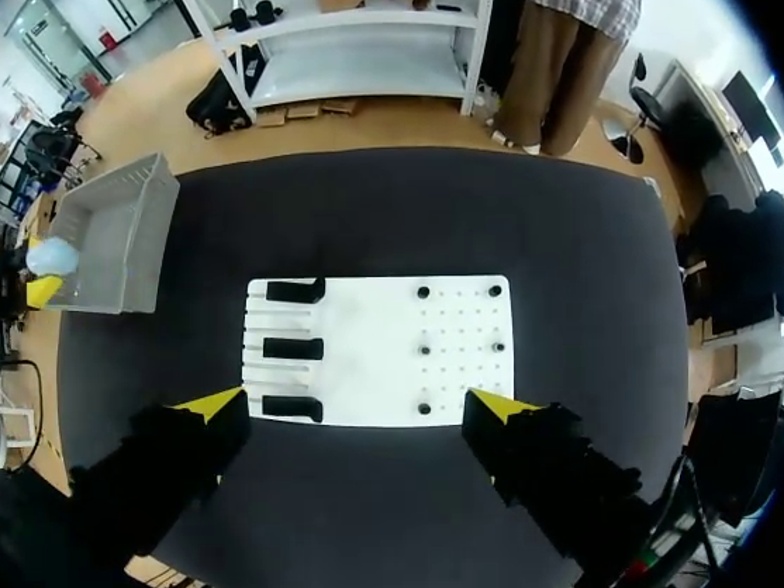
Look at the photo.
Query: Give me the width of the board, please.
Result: about 6.2 inches
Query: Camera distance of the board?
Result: about 12.2 inches
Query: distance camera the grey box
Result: about 15.3 inches
